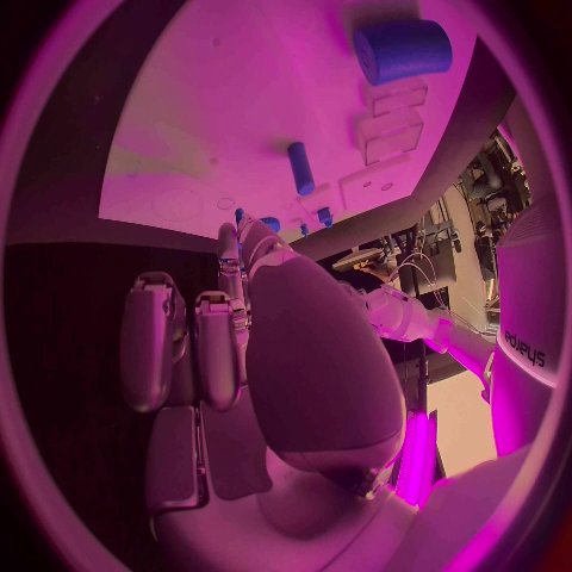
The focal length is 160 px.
point (396, 184) vs point (231, 180) nearer - Point (231, 180).
point (361, 175) depth estimate - 191 mm.
depth reading for point (285, 167) - 162 mm.
nearest to cam (point (181, 207)|point (367, 144)) - Point (367, 144).
sensor-to-point (221, 137) distance - 107 mm.
point (367, 144) → point (285, 167) length - 90 mm.
point (231, 180) / point (396, 184) distance - 276 mm.
